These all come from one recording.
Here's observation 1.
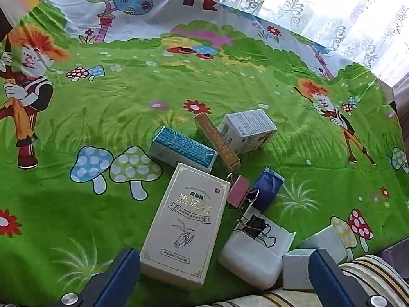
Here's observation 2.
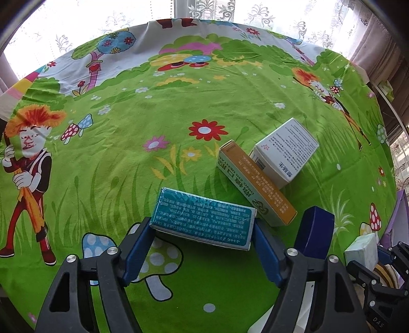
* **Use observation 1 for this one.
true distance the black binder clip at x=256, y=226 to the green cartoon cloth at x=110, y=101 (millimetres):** 246
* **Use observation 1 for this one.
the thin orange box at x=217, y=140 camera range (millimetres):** 276
